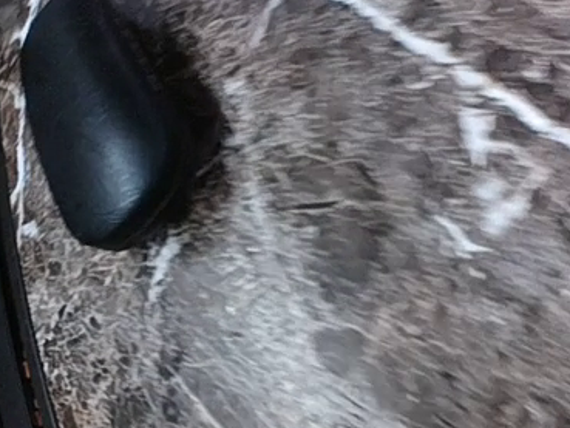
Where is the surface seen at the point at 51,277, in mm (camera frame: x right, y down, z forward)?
(-108, 29, 229)

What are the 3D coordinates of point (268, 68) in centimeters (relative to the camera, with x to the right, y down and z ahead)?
(-0.7, -5.8, 20.7)

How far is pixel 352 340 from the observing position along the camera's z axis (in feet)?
0.525

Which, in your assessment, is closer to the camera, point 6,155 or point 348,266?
point 348,266

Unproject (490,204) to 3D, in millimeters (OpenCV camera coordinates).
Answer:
(63, -3, 154)

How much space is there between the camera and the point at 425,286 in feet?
0.510

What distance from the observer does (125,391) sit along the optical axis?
192 millimetres

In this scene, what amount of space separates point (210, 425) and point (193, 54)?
0.512 feet

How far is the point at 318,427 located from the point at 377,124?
0.102m

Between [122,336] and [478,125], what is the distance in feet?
0.502

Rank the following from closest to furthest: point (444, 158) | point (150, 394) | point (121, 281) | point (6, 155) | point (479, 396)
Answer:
point (479, 396) < point (444, 158) < point (150, 394) < point (121, 281) < point (6, 155)

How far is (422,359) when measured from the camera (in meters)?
0.149

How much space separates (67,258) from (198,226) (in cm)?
7.4

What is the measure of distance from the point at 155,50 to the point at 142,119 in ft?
0.237

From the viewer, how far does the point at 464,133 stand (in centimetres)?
16.4

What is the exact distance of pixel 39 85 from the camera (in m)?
0.224

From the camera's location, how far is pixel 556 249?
0.463ft

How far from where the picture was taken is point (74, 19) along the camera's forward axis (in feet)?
0.735

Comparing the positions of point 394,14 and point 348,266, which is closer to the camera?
point 348,266

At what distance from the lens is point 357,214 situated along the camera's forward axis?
17.2cm

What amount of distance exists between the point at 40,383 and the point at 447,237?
185 millimetres

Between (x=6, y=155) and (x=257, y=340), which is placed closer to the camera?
(x=257, y=340)

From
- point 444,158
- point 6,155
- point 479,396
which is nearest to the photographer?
point 479,396
